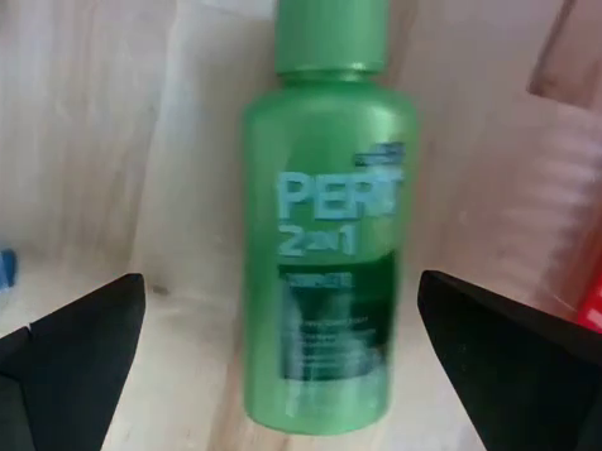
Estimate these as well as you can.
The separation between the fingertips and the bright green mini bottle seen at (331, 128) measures 0.049 meters.
